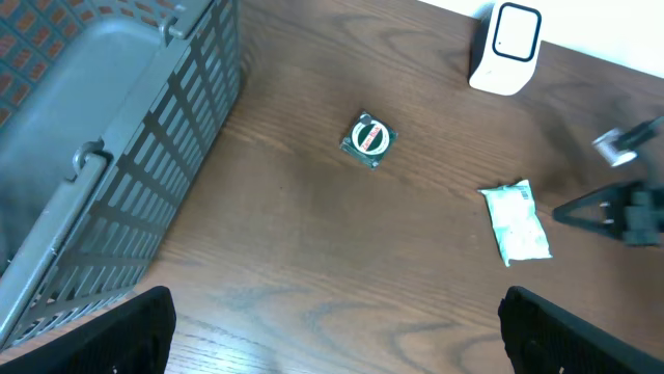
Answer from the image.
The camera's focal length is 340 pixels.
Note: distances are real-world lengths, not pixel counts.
Can you measure the spot at 279,91 to the spot at 541,312? Spell it out.
Forty-nine centimetres

closer one? the spot at 151,279 / the spot at 525,115
The spot at 151,279

Is the spot at 279,91 further back in the scene than the spot at 541,312?
Yes

which is deeper the spot at 139,274 or the spot at 270,185
The spot at 270,185

Quick one: depth of the spot at 451,166? Spell it out.
Fifty-three centimetres

What distance separates the spot at 139,274 from the spot at 151,279? Spell it out.
Three centimetres

